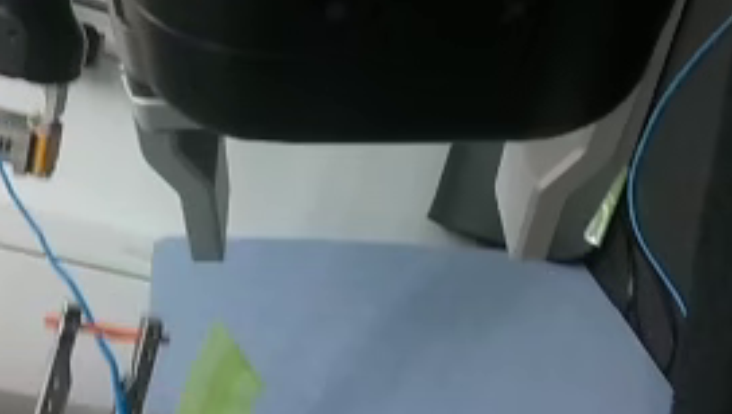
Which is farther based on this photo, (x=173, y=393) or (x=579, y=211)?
(x=579, y=211)

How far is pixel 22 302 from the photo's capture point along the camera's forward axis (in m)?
1.029

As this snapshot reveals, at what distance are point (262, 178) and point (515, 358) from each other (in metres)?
0.512

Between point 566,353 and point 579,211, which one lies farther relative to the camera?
point 579,211

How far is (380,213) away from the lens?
1.389m

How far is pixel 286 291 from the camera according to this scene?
3.420 ft

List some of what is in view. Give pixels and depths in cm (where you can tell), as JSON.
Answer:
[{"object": "cable", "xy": [65, 278]}, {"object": "two-pronged fixture", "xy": [60, 401], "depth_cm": 24.3}]

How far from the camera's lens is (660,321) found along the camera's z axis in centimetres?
110.6

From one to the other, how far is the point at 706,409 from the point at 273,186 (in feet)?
2.482

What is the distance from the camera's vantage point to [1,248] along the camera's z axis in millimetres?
1012

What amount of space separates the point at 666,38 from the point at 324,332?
26.16 inches

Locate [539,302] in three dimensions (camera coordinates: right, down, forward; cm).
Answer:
(23.7, 13.1, 114.5)

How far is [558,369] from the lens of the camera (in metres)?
1.026

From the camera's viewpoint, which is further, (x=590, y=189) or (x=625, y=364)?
(x=590, y=189)

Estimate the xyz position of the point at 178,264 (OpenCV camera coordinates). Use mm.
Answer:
(-242, 75, 1041)

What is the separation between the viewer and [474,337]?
1.041 m

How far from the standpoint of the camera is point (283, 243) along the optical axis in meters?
1.144

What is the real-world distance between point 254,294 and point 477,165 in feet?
1.592
